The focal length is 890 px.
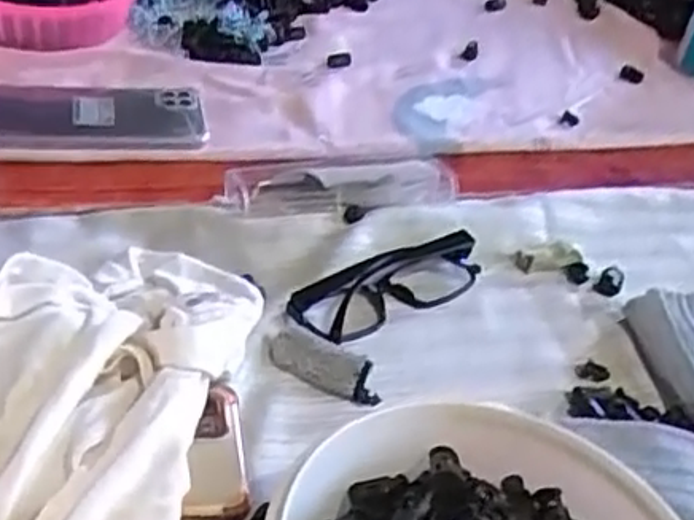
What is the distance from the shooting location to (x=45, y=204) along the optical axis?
0.604m

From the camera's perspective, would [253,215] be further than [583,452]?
Yes

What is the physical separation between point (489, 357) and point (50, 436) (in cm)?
26.4

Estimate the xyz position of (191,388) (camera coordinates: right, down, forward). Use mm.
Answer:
(-74, 61, 411)

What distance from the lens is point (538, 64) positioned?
851 millimetres

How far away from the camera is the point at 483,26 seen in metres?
0.969

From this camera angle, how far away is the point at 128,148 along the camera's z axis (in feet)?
2.167

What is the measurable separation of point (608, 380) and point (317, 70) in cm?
42.0

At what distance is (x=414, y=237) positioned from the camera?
0.573m

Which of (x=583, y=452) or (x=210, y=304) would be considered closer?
(x=583, y=452)

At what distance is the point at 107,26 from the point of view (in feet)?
2.682

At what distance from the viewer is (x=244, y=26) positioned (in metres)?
0.848

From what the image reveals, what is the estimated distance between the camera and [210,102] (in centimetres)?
75.3

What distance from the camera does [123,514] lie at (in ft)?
1.174

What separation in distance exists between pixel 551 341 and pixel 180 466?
0.260 metres

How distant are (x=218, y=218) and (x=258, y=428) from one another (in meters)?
0.178

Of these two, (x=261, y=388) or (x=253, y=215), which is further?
(x=253, y=215)

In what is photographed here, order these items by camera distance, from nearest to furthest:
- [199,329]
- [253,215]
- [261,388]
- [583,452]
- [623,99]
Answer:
[583,452], [199,329], [261,388], [253,215], [623,99]

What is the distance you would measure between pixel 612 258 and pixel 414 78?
282 mm

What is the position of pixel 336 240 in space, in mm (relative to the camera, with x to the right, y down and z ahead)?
(-9, -12, 571)

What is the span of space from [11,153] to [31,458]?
0.339 metres

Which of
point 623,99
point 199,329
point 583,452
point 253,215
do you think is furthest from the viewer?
point 623,99

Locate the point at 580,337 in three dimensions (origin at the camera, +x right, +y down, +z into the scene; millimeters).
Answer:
(136, 48, 560)
